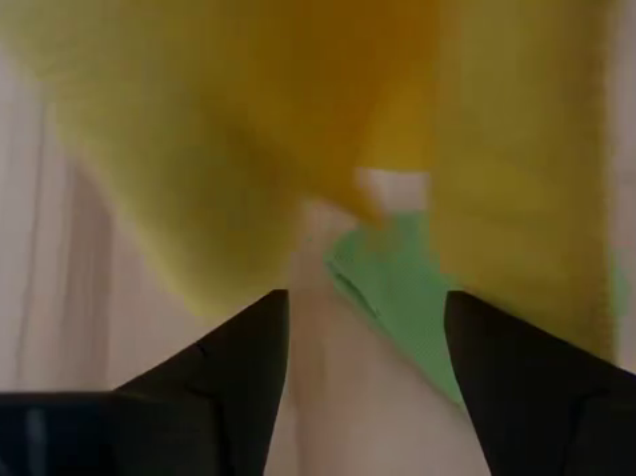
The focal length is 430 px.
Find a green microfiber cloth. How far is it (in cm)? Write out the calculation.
Pixel: (384, 274)
Endpoints: (369, 229), (439, 389)
Apparent size = √((439 - 369)² + (389 - 229)²) = 175 px
Real size ≈ 10.8 cm
Distance from the camera = focal length · real size / apparent size = 430 · 10.8 / 175 = 26.5 cm
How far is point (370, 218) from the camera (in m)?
0.289
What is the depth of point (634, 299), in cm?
29.1
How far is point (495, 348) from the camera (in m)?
0.080
